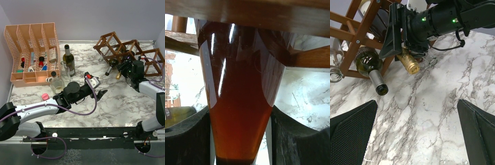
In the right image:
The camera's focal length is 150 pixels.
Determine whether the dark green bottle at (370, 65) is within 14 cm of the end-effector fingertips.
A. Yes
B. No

B

